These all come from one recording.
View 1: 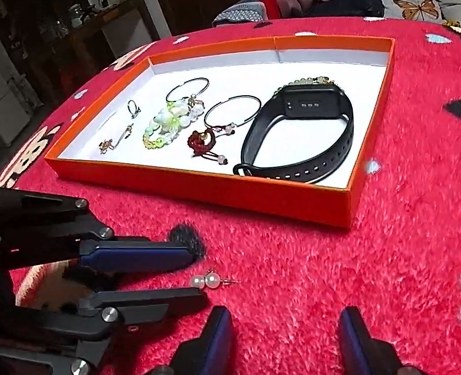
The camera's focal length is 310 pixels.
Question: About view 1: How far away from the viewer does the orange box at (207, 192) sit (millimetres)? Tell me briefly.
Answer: 178mm from the camera.

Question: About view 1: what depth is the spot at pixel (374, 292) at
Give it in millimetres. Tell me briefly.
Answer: Roughly 121mm.

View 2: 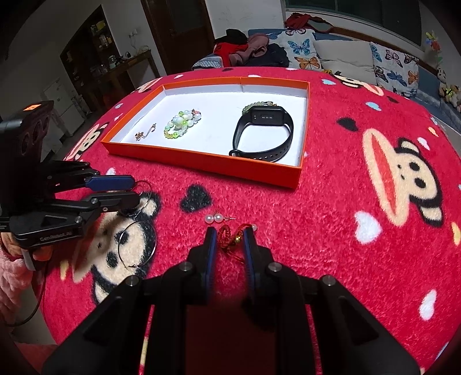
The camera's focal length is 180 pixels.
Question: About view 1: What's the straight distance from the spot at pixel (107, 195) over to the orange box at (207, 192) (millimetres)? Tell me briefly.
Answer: Approximately 108mm.

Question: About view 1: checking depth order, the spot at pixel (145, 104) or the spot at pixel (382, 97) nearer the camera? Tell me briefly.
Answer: It's the spot at pixel (382, 97).

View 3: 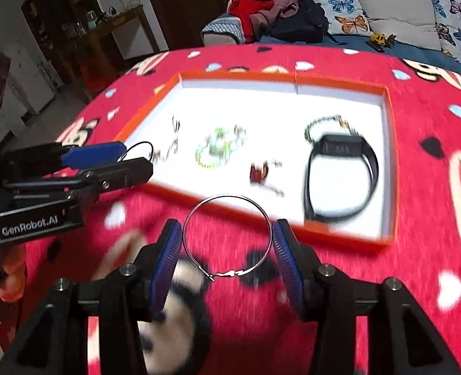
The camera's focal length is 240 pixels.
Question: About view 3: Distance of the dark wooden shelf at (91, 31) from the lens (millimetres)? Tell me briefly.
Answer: 1490mm, roughly.

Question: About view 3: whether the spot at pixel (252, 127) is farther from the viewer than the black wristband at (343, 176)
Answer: yep

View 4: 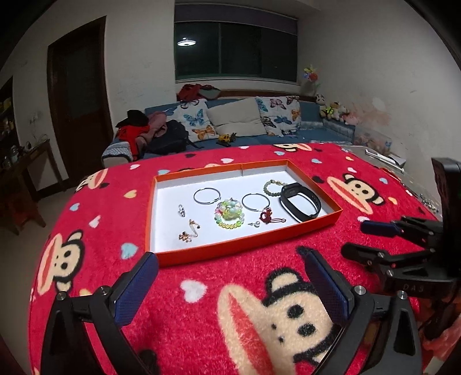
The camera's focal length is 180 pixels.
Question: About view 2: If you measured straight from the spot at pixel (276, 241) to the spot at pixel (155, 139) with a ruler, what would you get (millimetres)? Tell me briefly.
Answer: Close to 216mm.

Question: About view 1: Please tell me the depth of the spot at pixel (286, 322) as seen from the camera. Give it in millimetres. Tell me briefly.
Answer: About 127mm from the camera.

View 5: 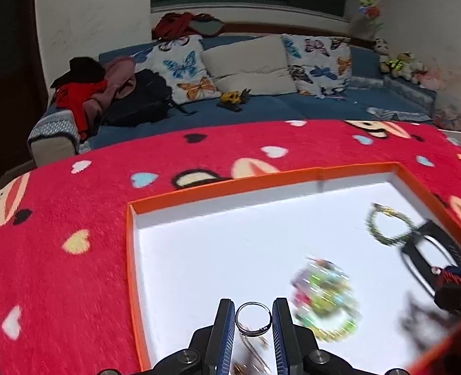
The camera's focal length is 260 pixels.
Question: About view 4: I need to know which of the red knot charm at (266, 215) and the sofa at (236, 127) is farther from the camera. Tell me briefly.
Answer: Looks like the sofa.

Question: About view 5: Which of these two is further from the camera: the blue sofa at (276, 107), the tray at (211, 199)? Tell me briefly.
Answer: That's the blue sofa.

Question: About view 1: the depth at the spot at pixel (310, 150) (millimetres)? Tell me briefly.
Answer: It's 193mm away.

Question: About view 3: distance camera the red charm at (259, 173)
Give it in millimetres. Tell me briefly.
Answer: Depth: 207mm.

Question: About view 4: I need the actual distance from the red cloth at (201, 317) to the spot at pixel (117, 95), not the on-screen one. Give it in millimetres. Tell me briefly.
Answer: About 2138mm apart.

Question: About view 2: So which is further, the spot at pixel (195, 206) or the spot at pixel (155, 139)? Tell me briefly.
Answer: The spot at pixel (155, 139) is further.

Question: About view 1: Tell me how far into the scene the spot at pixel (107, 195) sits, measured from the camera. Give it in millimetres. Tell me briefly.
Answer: That's 241mm.

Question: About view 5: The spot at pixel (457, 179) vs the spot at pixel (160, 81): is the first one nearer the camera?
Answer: yep

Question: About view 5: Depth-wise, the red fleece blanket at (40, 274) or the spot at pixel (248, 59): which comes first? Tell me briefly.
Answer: That's the red fleece blanket at (40, 274).

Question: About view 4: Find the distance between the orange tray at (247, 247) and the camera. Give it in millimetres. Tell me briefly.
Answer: Around 225mm.

